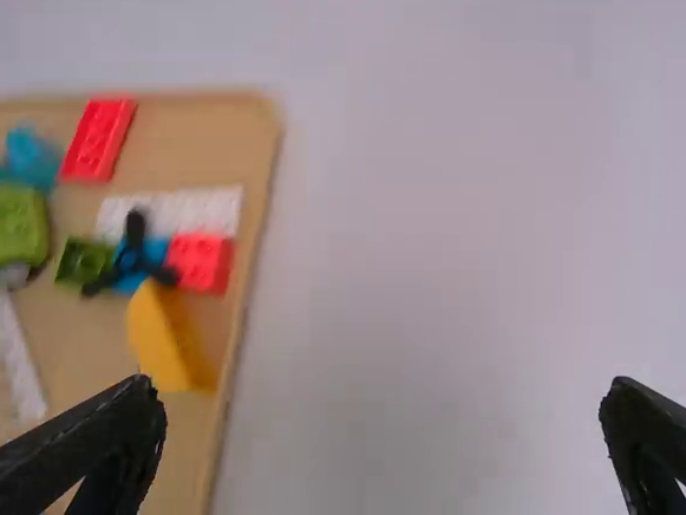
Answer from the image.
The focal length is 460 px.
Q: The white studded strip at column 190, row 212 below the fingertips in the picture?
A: No
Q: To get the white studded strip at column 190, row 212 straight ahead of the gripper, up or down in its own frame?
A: Down
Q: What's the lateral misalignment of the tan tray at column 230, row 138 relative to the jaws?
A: 0.097m left
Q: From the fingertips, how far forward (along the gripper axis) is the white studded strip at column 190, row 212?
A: Roughly 0.186m
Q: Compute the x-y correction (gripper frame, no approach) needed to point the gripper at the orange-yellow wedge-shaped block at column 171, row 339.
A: 0.102m left; 0.074m down
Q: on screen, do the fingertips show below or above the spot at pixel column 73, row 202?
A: Below
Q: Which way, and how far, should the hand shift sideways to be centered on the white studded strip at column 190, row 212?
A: 0.113m left
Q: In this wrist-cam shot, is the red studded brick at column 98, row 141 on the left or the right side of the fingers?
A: Left
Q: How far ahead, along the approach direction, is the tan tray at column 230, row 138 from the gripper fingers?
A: Roughly 0.231m
